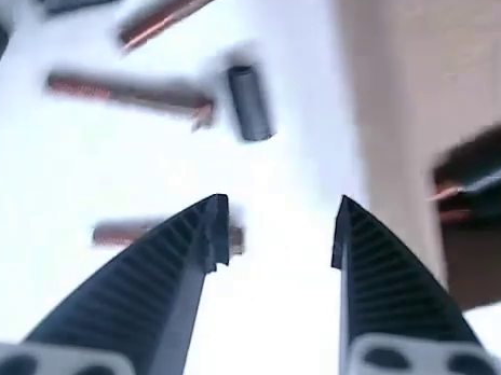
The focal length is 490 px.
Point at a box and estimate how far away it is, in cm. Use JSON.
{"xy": [445, 14], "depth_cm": 23.2}
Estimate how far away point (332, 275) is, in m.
0.27
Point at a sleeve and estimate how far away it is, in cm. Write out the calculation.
Position in the image: (248, 102)
Edge pixels: (239, 64), (258, 140)
Size in pixels = √((258 - 239)² + (140 - 64)²) = 78 px
Actual size ≈ 3.6 cm
Distance = focal length · actual size / size in pixels = 490 · 3.6 / 78 = 22.6 cm
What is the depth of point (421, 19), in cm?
23.1
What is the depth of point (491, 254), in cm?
24.1
